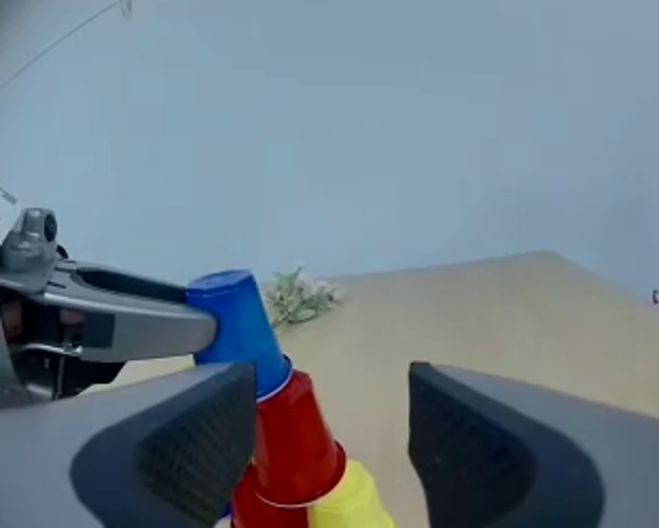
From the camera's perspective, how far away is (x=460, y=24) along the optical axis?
33.45 inches

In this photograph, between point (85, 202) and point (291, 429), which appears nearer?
point (291, 429)

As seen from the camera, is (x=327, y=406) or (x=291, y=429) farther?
(x=327, y=406)

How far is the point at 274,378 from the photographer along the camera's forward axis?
202 mm

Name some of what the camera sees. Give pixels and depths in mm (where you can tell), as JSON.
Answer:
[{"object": "red cup", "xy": [293, 440], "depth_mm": 203}, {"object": "yellow cup", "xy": [348, 520]}]

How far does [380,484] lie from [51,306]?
12.35 inches

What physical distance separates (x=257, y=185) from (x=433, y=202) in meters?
0.637

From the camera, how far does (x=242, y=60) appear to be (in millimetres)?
1034

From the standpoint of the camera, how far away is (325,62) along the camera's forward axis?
0.979 metres

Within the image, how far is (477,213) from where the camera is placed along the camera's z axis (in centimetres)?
100.7

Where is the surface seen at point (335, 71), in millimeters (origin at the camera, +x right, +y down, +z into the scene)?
(22, -666, 979)

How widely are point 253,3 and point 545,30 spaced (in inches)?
43.30

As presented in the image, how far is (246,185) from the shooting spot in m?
1.154

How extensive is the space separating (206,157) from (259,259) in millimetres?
455

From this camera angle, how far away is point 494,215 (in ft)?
3.269

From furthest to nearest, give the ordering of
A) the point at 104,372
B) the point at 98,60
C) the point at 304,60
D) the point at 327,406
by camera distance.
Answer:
the point at 98,60
the point at 304,60
the point at 327,406
the point at 104,372

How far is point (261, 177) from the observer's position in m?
1.133

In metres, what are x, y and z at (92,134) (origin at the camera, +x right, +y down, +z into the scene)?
(-1.173, -0.590, 1.264)
